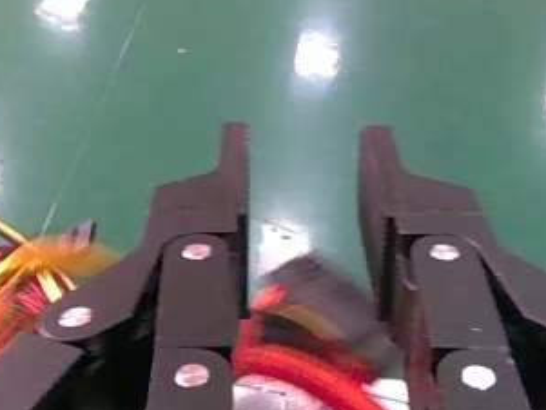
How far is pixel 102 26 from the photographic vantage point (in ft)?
6.979

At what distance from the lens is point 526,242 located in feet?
5.950

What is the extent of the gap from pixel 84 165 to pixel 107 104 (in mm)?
219

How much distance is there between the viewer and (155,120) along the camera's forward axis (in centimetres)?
190.0

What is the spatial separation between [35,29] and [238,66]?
553 millimetres

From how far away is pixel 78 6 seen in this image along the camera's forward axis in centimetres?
217.3

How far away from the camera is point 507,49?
2340 millimetres

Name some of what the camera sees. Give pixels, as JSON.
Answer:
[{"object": "wires", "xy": [318, 376]}]

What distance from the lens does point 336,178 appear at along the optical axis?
1.856 meters

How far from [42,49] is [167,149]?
19.04 inches

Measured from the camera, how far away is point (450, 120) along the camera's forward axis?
6.787ft

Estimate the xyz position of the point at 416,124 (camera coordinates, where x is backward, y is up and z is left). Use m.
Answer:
(-2.041, 0.211, -0.368)

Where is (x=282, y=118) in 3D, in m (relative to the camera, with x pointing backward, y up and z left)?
(-1.980, 0.219, -0.022)

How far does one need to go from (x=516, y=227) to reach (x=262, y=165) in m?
0.601

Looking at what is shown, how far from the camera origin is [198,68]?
2.066 meters
